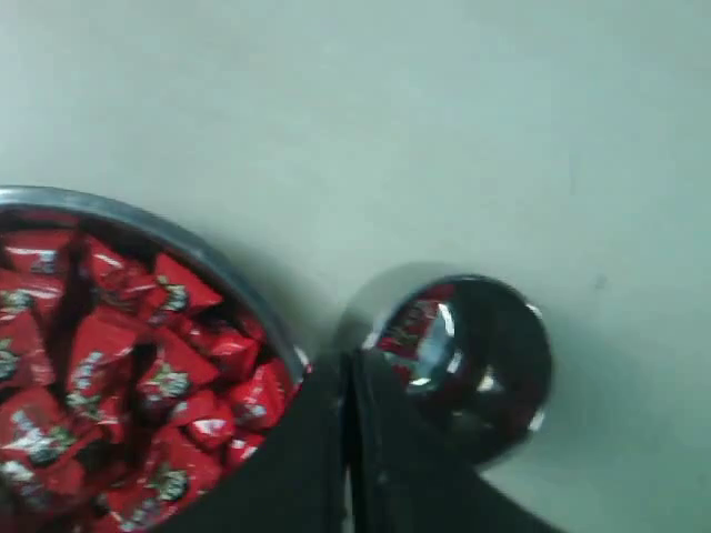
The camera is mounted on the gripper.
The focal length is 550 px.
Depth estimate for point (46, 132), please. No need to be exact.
About 234 mm.

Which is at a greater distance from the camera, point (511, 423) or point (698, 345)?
Point (698, 345).

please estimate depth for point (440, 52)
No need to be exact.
About 260 mm.

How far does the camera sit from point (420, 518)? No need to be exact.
About 61 mm.

